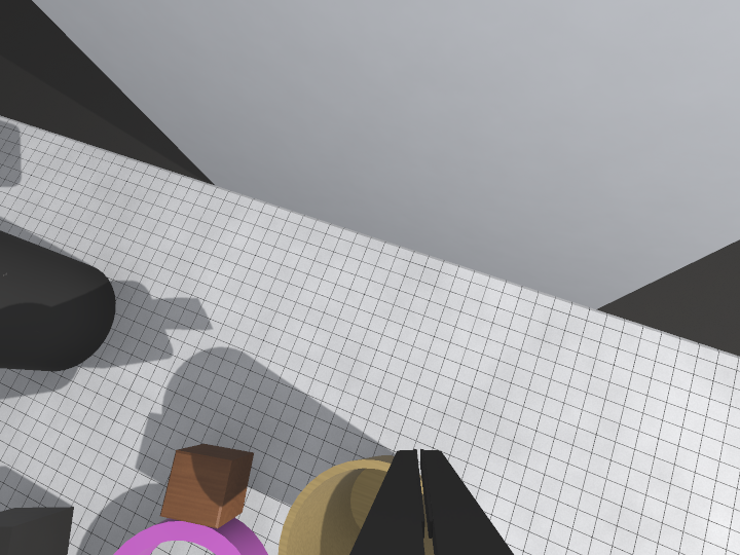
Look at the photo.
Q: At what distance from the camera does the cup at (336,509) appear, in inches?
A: 8.2 in.
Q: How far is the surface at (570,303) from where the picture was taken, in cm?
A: 24.9 cm.
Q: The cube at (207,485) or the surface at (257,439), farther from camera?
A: The surface at (257,439).
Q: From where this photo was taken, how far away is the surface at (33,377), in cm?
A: 27.7 cm.
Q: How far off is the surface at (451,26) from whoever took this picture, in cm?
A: 43.7 cm.
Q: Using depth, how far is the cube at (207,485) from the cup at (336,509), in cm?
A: 6.8 cm.
